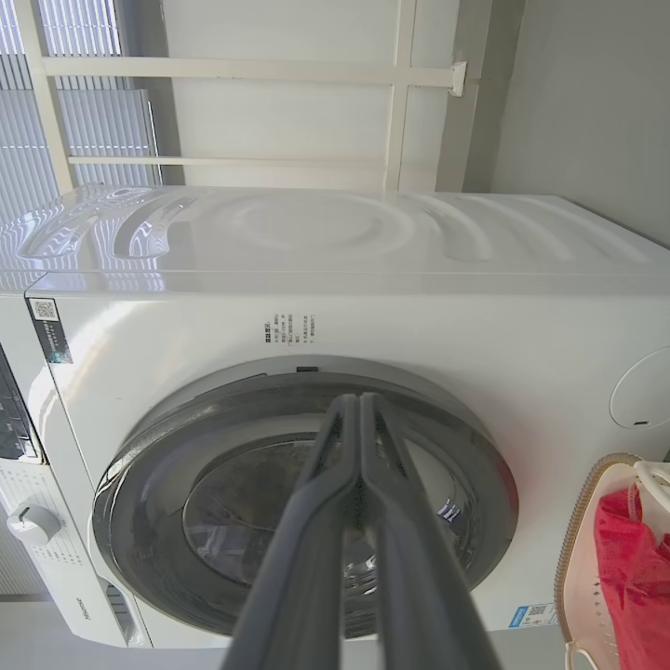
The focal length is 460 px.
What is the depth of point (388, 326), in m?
0.404
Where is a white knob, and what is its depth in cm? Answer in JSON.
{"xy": [33, 524], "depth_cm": 47.6}
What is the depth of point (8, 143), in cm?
102.8
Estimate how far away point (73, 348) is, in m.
0.394
